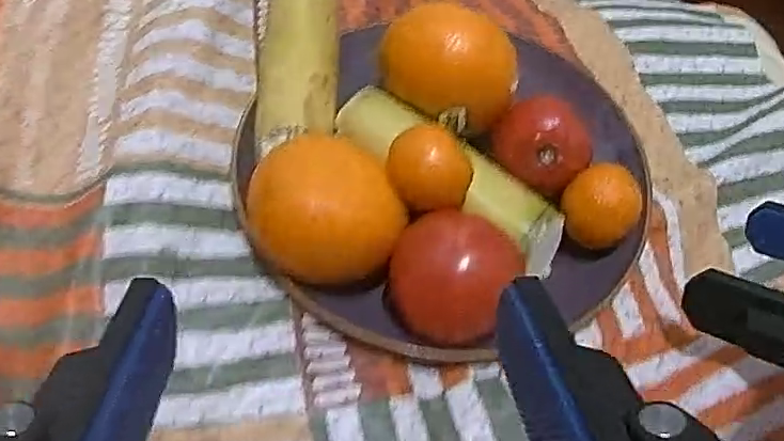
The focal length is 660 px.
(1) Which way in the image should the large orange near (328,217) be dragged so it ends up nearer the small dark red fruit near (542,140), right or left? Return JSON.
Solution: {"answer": "right"}
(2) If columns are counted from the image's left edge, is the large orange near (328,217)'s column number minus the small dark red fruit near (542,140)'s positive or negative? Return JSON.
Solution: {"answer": "negative"}
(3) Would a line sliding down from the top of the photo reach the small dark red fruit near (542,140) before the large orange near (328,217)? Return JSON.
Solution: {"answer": "yes"}
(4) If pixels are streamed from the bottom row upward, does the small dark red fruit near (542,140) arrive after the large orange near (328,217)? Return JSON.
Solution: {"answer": "yes"}
